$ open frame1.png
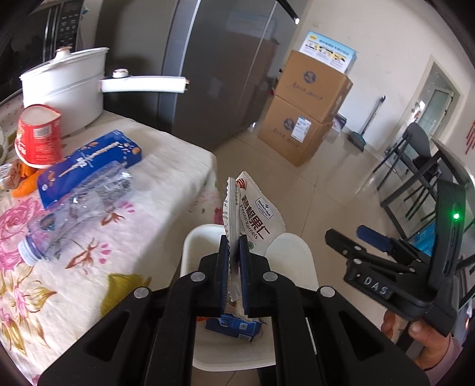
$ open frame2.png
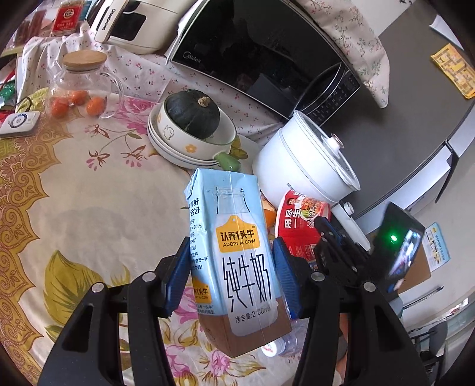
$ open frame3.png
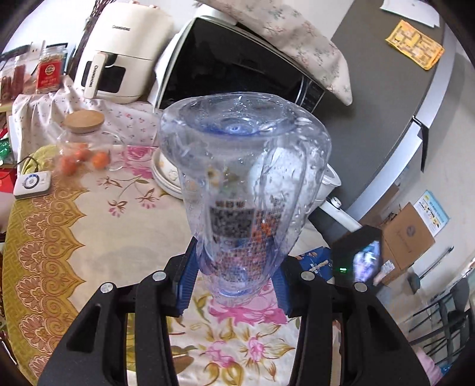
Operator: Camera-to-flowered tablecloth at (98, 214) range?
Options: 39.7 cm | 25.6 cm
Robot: 25.6 cm
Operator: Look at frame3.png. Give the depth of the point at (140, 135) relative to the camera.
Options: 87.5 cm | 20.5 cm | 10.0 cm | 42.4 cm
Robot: 42.4 cm
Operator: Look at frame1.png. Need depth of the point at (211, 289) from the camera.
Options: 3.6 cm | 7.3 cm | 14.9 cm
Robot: 7.3 cm
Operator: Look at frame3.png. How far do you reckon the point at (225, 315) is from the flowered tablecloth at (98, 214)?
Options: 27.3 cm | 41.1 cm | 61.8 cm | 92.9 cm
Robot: 27.3 cm
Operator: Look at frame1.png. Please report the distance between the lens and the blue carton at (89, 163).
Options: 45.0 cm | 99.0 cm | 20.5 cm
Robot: 20.5 cm
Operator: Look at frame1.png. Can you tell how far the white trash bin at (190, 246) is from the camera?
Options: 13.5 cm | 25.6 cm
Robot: 25.6 cm
